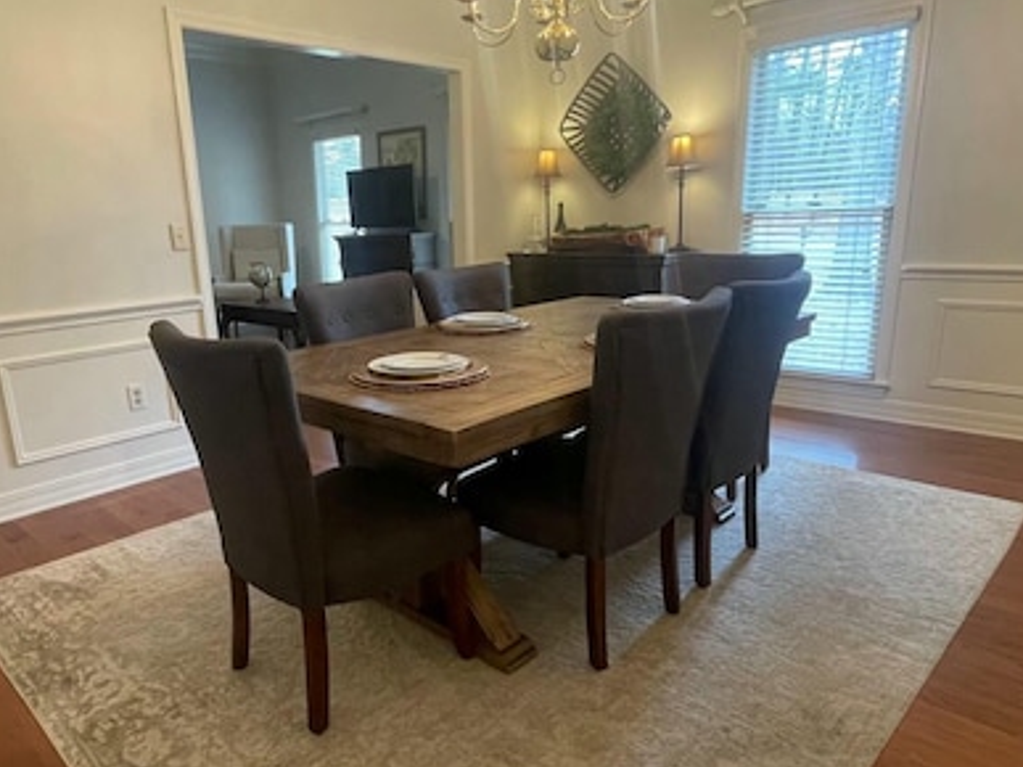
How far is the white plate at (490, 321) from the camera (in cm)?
252.5
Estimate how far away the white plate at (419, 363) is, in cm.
185.7
